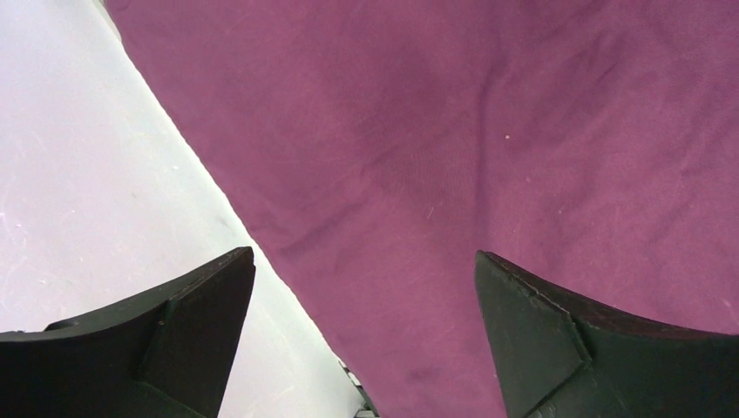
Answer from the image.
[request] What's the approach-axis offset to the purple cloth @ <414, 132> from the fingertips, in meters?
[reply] around 0.138m
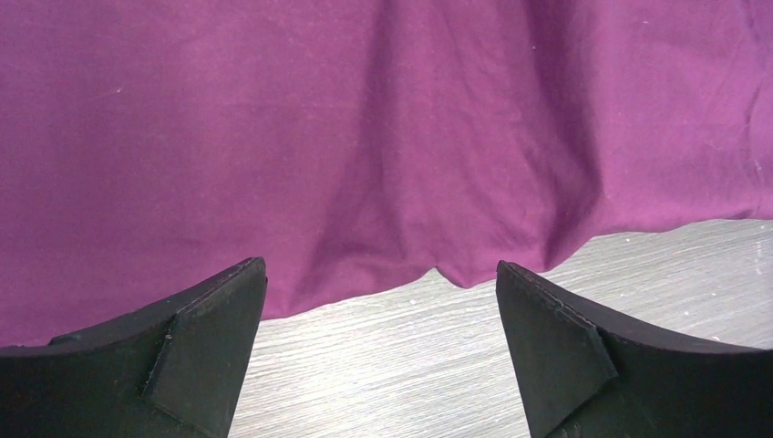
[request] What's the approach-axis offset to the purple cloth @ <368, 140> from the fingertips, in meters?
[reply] around 0.133m
